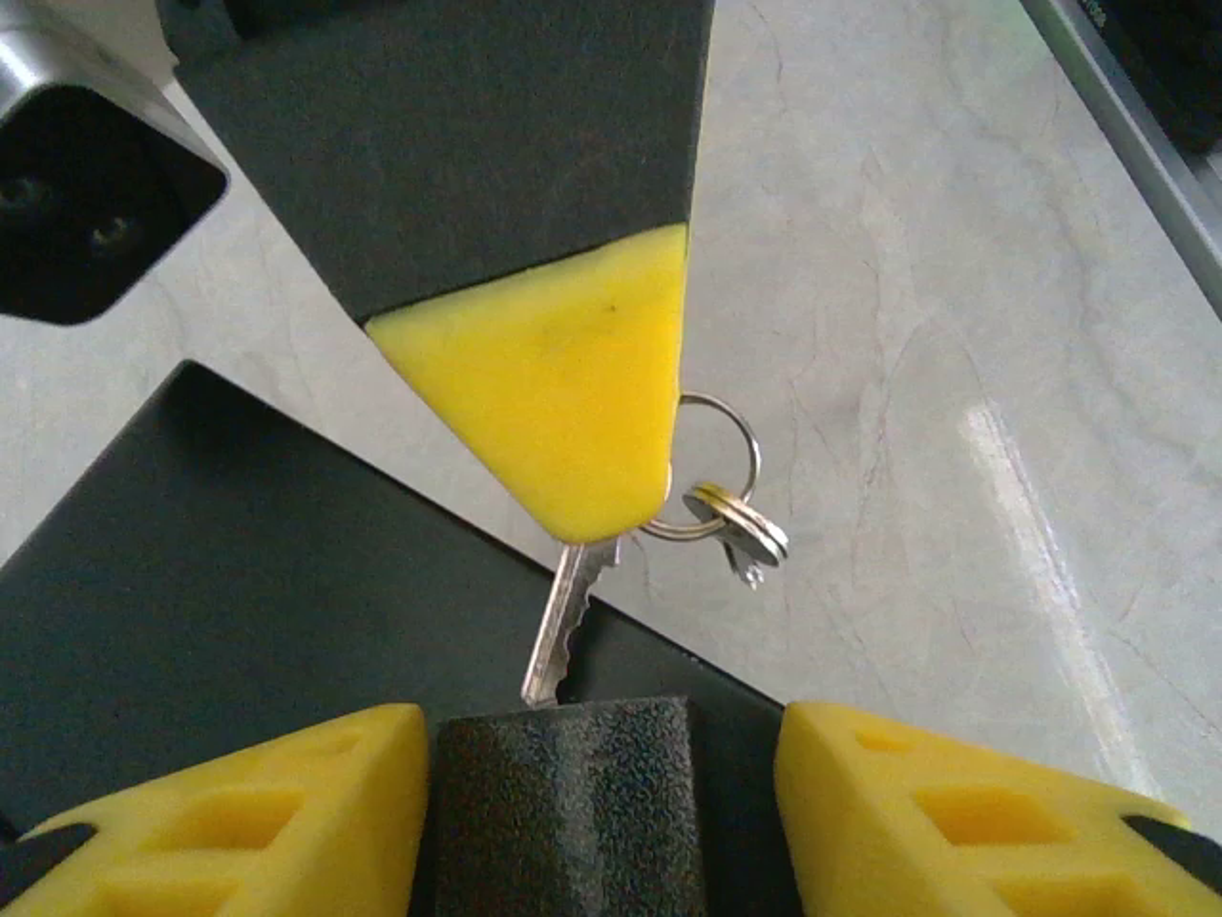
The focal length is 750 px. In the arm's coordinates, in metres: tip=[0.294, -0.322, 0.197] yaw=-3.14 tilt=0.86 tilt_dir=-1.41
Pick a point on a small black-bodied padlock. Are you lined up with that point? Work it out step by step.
Small black-bodied padlock: at (558, 812)
Spot straight below the gripper: (606, 744)
Error right in the image ≈ -0.005 m
Error up in the image ≈ -0.007 m
Image right, in the arm's axes = (cos(yaw), sin(yaw)) = (cos(-3.14), sin(-3.14)) = (-1.000, -0.002)
Image up, in the arm's axes = (-sin(yaw), cos(yaw)) = (0.002, -1.000)
Move = error right * image right + error up * image up = -0.005 * (-1.000, -0.002) + (-0.007) * (0.002, -1.000) = (0.005, 0.007) m
Target = tip + move = (0.294, -0.322) + (0.005, 0.007) = (0.299, -0.315) m
Distance to move = sqrt(0.005^2 + 0.007^2) = 0.009 m
Lined up (within 0.02 m)? 0.009 < 0.02, so yes
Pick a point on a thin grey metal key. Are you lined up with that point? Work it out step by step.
Thin grey metal key: at (568, 623)
Spot straight below the gripper: (606, 744)
Error right in the image ≈ -0.005 m
Error up in the image ≈ 0.015 m
Image right, in the arm's axes = (cos(yaw), sin(yaw)) = (cos(-3.14), sin(-3.14)) = (-1.000, -0.002)
Image up, in the arm's axes = (-sin(yaw), cos(yaw)) = (0.002, -1.000)
Move = error right * image right + error up * image up = -0.005 * (-1.000, -0.002) + 0.015 * (0.002, -1.000) = (0.005, -0.015) m
Target = tip + move = (0.294, -0.322) + (0.005, -0.015) = (0.299, -0.337) m
Distance to move = sqrt(0.005^2 + (-0.015)^2) = 0.016 m
Lined up (within 0.02 m)? 0.016 < 0.02, so yes
